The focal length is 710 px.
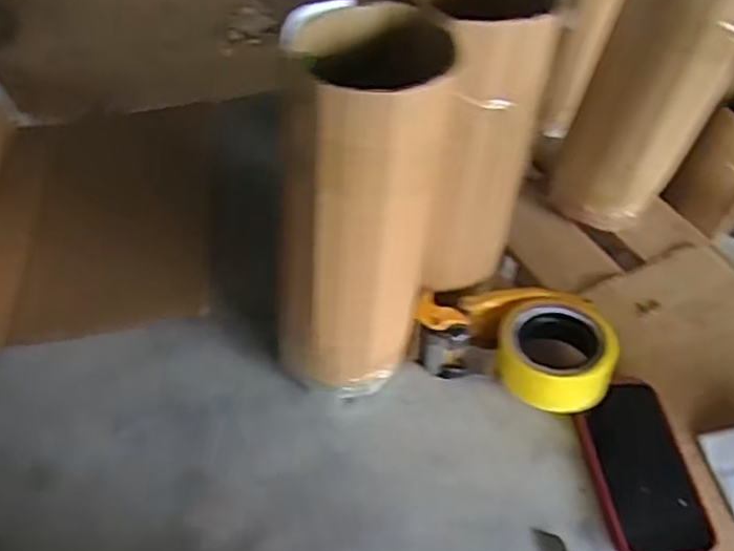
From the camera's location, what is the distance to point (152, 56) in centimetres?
211.4

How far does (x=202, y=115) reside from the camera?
862mm

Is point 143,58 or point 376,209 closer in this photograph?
point 376,209

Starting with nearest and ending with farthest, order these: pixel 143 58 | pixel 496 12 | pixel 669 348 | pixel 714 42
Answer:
pixel 496 12 < pixel 714 42 < pixel 669 348 < pixel 143 58

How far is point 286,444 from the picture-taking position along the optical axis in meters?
0.608

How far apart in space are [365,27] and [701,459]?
44.8 centimetres

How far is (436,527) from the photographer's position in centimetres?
56.7

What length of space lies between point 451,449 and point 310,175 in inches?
11.23

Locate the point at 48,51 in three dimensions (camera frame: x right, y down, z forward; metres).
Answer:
(-0.940, -0.661, 2.068)

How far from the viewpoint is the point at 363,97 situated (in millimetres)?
414

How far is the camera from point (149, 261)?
30.99 inches

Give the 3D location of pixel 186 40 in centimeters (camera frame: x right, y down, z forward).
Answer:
(-54.9, -71.5, 213.2)

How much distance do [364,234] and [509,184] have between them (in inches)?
6.76

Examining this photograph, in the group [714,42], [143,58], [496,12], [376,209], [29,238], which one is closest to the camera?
[376,209]

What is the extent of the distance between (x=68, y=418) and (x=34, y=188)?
0.981 ft

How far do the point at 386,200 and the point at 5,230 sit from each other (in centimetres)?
50.2

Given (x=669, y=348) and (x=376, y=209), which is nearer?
(x=376, y=209)

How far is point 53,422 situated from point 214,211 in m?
0.259

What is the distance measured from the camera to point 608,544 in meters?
0.551

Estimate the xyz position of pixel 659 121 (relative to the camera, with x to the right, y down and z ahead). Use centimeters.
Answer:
(26.8, -14.1, 65.0)

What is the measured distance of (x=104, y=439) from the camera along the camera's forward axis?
2.011 feet

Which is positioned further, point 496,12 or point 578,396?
point 578,396

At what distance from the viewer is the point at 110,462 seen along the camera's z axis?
23.58 inches
